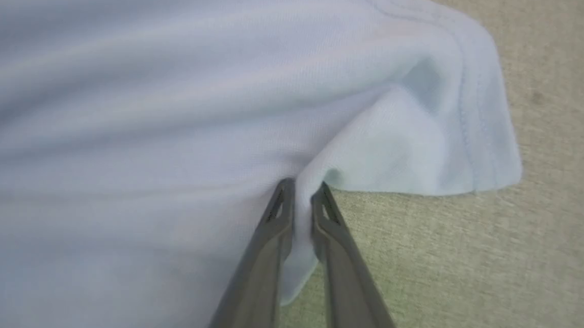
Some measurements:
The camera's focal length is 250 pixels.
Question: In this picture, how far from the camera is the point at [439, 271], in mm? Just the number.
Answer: 106

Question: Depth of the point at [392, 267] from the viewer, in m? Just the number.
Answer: 0.105

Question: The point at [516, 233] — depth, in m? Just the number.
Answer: 0.109

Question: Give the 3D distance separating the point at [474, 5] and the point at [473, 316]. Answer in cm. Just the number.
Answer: 14.6

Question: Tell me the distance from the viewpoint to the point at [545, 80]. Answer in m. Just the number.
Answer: 0.118

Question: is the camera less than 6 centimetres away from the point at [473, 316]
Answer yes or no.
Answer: No.

